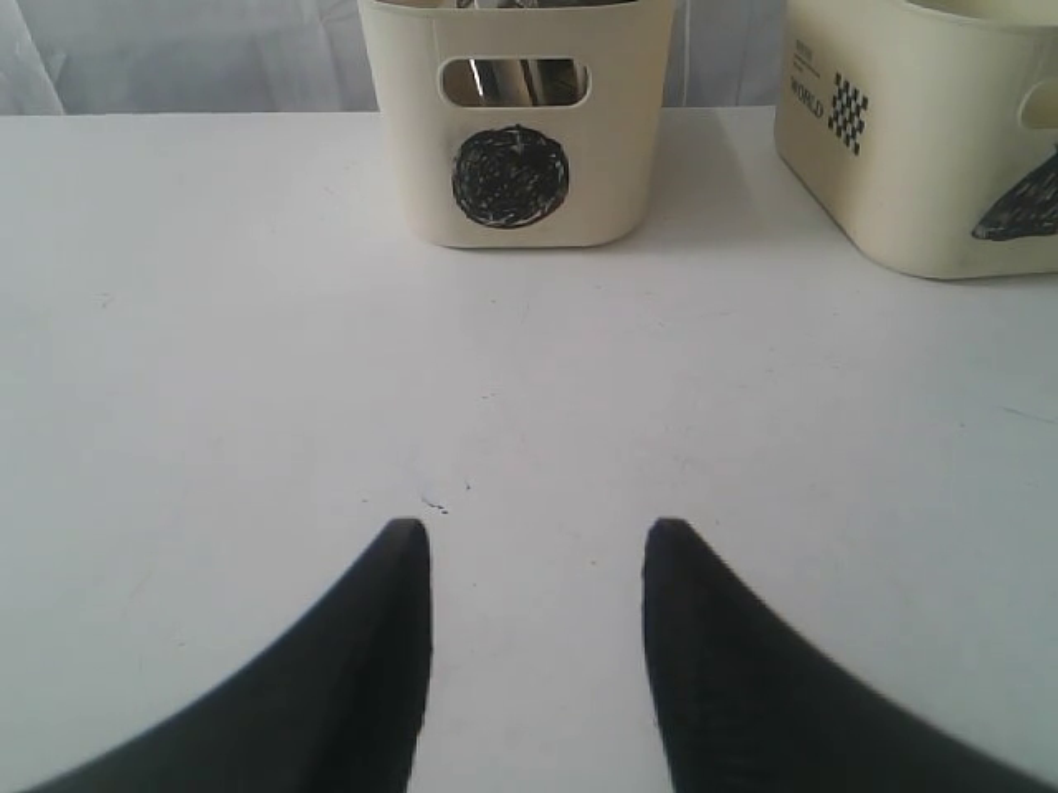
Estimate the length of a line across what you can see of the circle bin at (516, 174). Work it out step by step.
True size ≈ 15.4 cm
Opposite edges: (384, 123), (657, 123)
Apparent size = 657 - 384 = 273 px
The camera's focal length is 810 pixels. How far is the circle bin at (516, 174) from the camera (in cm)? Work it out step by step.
Distance from the camera = focal length · true size / apparent size = 810 · 15.4 / 273 = 45.7 cm
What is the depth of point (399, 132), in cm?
45.6
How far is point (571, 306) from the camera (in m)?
0.452
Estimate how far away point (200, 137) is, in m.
0.657
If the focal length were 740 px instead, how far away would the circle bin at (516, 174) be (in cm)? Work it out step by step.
Distance from the camera = focal length · true size / apparent size = 740 · 15.4 / 273 = 41.7 cm
